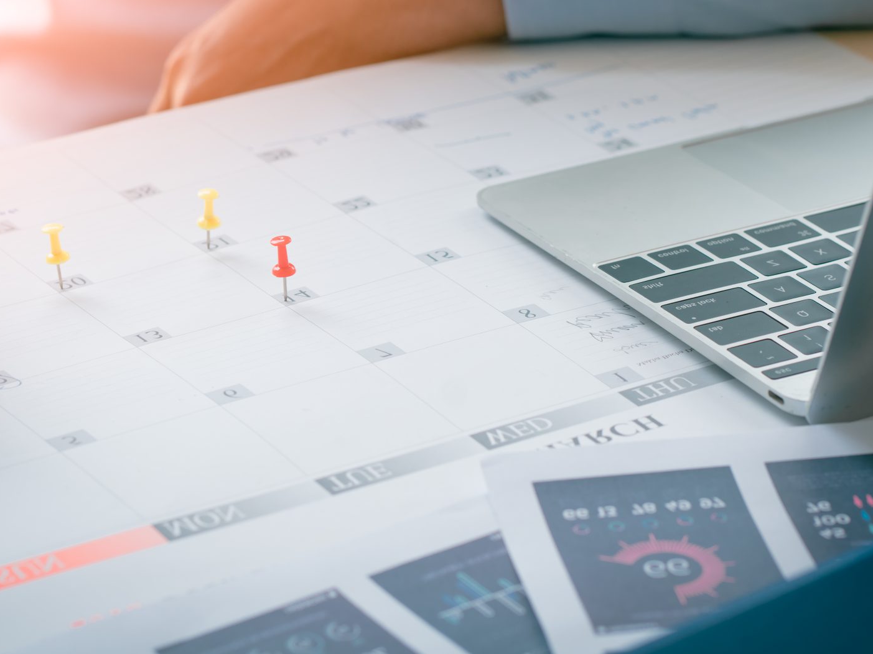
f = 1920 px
Question: How far back from the lens is the keyboard key at x=693, y=282 in millimetres?
Answer: 651 millimeters

Question: Measure how much further back point x=368, y=32 is relative to point x=384, y=337. I need it in millimetres.
Answer: 237 millimeters

Question: Find out if point x=553, y=4 is farther than 1200 millimeters from the camera
Answer yes or no.
Answer: no

Question: At what distance from the camera does point x=332, y=176 appear in millimetres?
Answer: 742 millimeters

Question: Distance, point x=384, y=337 to the keyboard key at x=693, y=282 in millimetres?
Answer: 108 millimeters

Question: What is the direct line distance between point x=553, y=4 and point x=368, y=32 in millimetres?
Answer: 84 millimeters

